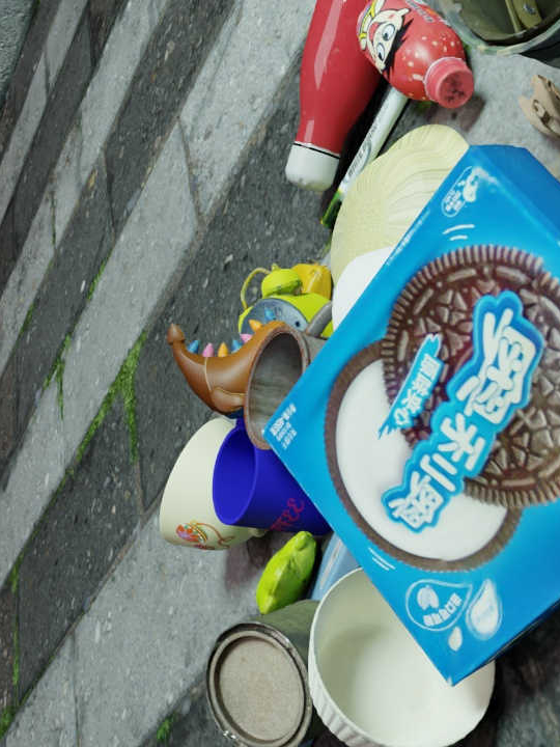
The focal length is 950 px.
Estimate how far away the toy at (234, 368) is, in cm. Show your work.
Edge pixels: (169, 326), (287, 325)
True span ≈ 9.3 cm
Span in the image = √((287 − 169)² + (326 − 325)²) = 118 px
Distance = focal length × true span / span in the image = 950 × 9.3 / 118 = 74.9 cm
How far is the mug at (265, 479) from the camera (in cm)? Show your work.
Edge pixels: (237, 419), (324, 534)
True span ≈ 11.8 cm
Span in the image = √((324 − 237)² + (534 − 419)²) = 144 px
Distance = focal length × true span / span in the image = 950 × 11.8 / 144 = 77.8 cm
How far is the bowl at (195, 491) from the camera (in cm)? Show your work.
Edge pixels: (218, 417), (218, 550)
True span ≈ 11.7 cm
Span in the image = 550 − 417 = 133 px
Distance = focal length × true span / span in the image = 950 × 11.7 / 133 = 83.6 cm
